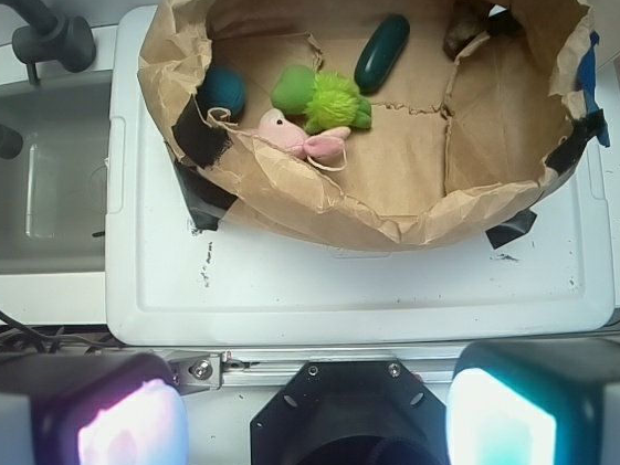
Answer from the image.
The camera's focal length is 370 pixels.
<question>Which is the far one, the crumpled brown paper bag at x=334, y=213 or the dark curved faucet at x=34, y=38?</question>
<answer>the dark curved faucet</answer>
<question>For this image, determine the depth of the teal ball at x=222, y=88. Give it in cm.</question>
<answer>Looks like 26.8 centimeters.</answer>
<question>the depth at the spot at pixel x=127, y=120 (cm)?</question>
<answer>30.4 centimeters from the camera.</answer>
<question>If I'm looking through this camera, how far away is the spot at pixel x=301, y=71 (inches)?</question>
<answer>I'd say 10.4 inches.</answer>
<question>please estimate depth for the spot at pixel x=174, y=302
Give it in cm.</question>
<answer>Somewhere near 28.1 centimeters.</answer>
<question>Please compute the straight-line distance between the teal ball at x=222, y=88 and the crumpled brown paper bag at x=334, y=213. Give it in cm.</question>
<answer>Close to 15.8 centimeters.</answer>
